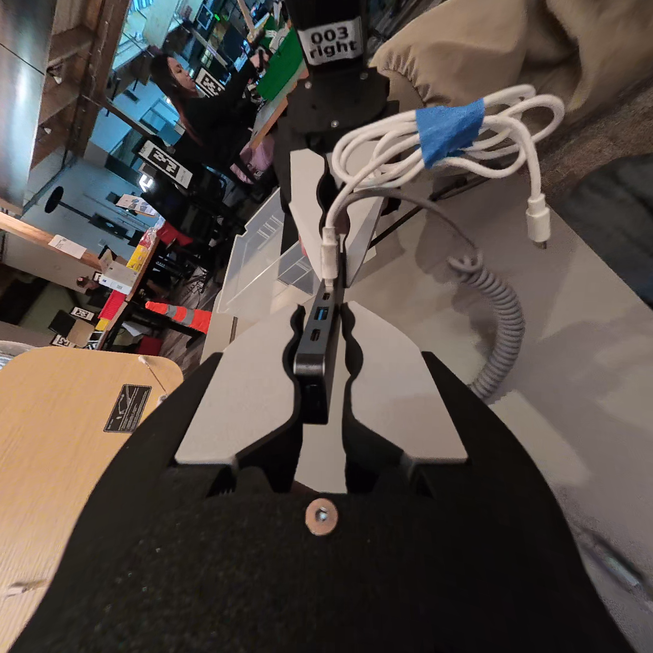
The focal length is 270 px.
In camera coordinates, the surface at (219, 452) has a depth of 2.5 inches.
The surface at (135, 599) lies at roughly 1.6 inches from the camera.
The real-world distance between the surface at (242, 254) and the surface at (632, 361) is approximately 22.9 inches.
The surface at (245, 279) has a depth from the camera of 22.1 inches.
From the lens, the surface at (632, 361) is about 6.9 inches away.
